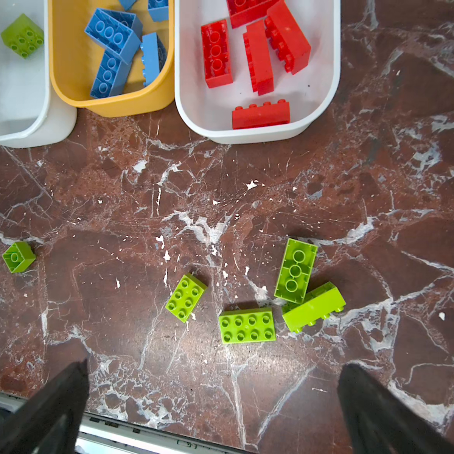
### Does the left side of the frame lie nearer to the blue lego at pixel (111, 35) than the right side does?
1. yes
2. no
1

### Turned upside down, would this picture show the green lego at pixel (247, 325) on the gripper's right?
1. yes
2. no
2

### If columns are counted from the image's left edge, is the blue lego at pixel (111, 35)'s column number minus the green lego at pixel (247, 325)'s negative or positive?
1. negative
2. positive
1

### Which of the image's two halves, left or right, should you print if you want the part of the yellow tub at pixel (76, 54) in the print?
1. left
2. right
1

